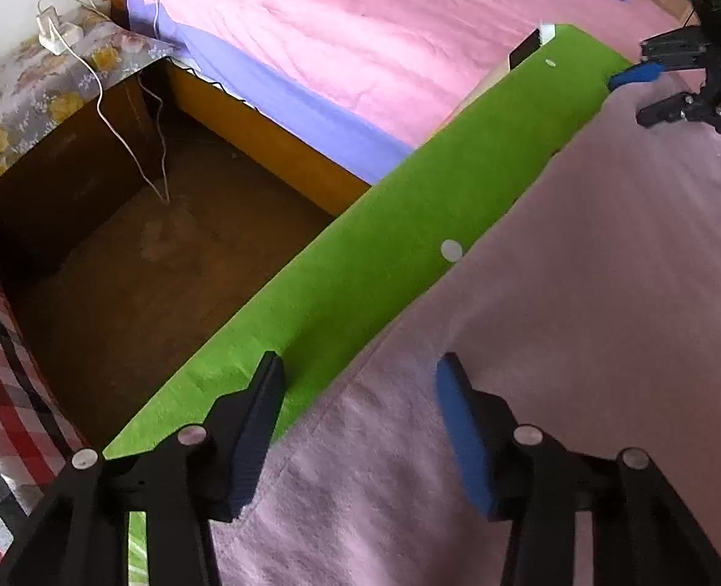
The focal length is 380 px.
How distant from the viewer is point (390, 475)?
109 mm

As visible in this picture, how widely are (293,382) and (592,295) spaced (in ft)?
0.412

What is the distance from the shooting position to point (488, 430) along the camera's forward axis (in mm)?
82

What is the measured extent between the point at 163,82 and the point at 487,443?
41.16 inches

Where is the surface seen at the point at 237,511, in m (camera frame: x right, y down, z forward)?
(-0.026, 0.046, 0.068)

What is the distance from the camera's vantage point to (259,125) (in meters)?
0.707

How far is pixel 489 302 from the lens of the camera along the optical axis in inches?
5.32

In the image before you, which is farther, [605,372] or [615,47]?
[615,47]

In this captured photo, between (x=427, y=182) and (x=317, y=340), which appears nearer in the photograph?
(x=317, y=340)

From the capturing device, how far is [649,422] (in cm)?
12.2

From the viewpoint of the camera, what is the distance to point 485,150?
18.6 centimetres

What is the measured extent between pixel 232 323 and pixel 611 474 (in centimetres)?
12.7

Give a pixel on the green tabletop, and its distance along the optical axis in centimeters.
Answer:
(395, 248), 15.5 centimeters

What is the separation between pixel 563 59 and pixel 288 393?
13.27 inches

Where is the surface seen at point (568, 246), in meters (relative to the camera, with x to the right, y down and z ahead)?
(0.091, -0.019, 0.150)

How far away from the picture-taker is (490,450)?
0.076 meters

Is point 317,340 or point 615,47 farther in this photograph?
point 615,47

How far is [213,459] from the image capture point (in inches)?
2.89
